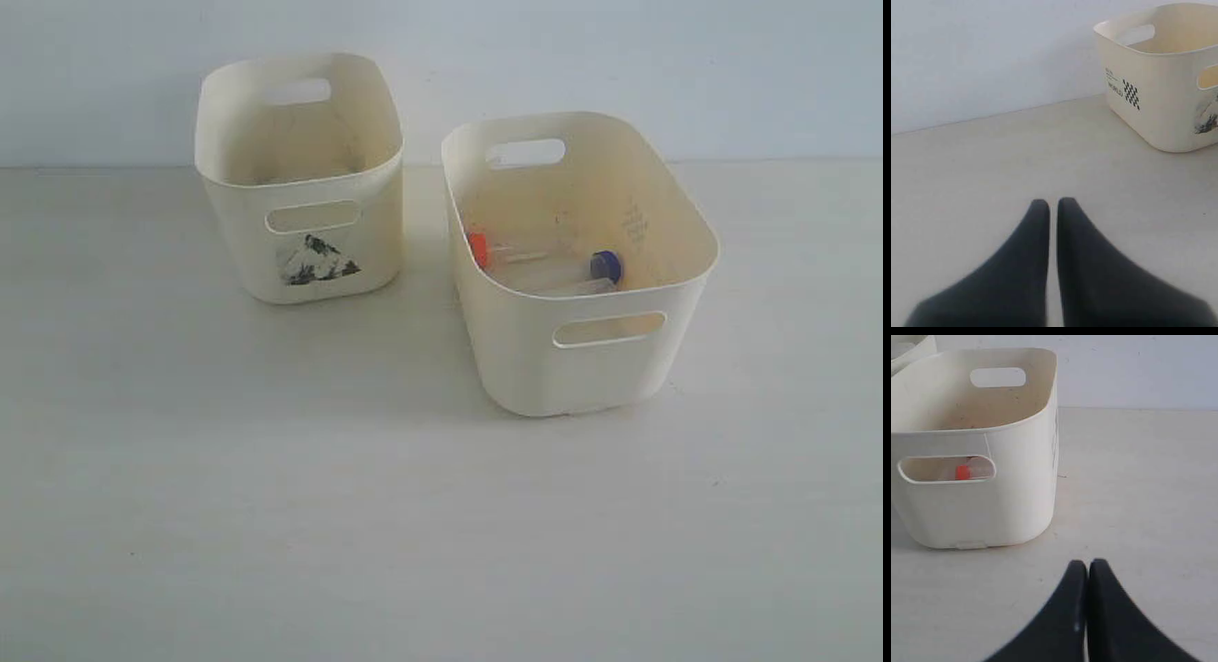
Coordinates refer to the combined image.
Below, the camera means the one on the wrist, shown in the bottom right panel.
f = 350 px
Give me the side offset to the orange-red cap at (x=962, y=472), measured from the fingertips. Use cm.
left: 17 cm

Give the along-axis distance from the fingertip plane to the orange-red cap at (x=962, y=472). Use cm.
35 cm

